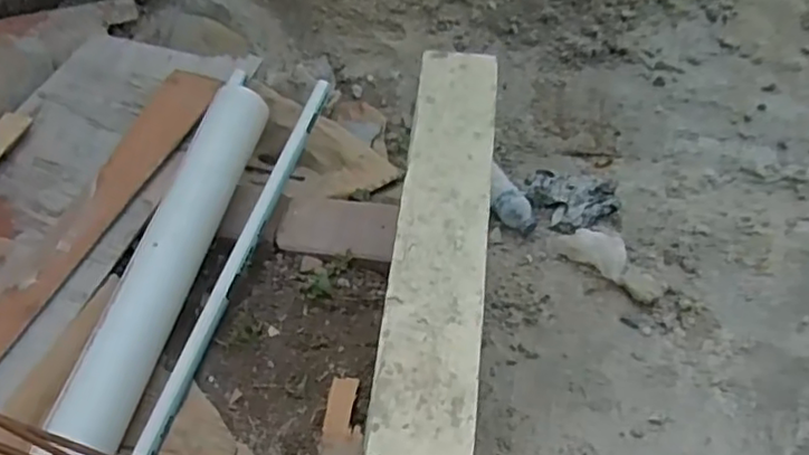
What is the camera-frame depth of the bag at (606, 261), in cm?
118.3
